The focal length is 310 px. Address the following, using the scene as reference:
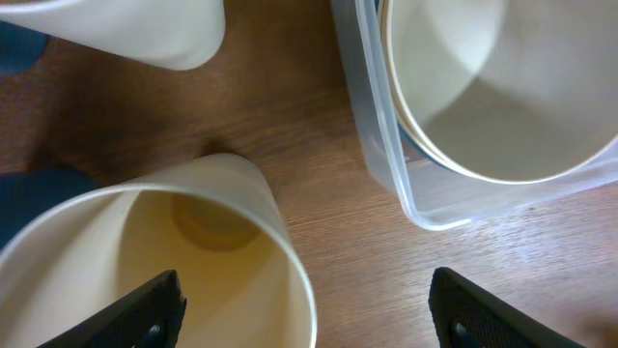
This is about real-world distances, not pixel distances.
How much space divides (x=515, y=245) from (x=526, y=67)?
166mm

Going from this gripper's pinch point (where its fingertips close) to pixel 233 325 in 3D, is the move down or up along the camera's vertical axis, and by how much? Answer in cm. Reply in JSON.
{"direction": "down", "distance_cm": 4.1}

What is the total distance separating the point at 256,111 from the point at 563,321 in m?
0.373

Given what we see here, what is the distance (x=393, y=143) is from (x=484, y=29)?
14.0 centimetres

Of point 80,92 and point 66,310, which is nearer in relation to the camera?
point 66,310

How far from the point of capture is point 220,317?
6.36 inches

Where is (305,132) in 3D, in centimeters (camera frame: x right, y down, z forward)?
(-0.3, -3.4, 25.3)

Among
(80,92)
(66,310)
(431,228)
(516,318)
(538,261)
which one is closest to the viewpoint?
(516,318)

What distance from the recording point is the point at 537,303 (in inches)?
12.32

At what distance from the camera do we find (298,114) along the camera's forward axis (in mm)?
250

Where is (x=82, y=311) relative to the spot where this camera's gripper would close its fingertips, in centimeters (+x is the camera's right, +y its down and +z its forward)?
(-8.7, 1.9, 2.5)

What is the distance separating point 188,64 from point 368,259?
8.39 inches

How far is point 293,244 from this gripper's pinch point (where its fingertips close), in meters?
0.175

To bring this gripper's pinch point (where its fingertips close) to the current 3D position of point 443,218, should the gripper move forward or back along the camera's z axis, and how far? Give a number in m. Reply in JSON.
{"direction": "forward", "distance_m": 0.076}

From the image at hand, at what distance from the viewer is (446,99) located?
23.2 centimetres

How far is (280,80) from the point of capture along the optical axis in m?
0.243

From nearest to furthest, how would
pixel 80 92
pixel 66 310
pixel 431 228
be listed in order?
pixel 66 310
pixel 431 228
pixel 80 92

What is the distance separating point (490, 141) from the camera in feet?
0.716

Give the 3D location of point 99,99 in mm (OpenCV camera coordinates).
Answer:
(-155, -56, 230)

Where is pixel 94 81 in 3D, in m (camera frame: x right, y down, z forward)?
(-0.158, -0.068, 0.227)

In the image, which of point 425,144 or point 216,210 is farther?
point 216,210

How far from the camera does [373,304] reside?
0.289 meters

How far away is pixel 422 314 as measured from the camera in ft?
0.976

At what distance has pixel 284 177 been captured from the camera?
25.7cm

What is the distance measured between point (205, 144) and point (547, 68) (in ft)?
0.846

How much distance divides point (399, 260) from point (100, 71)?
0.286m

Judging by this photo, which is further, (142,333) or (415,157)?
(415,157)
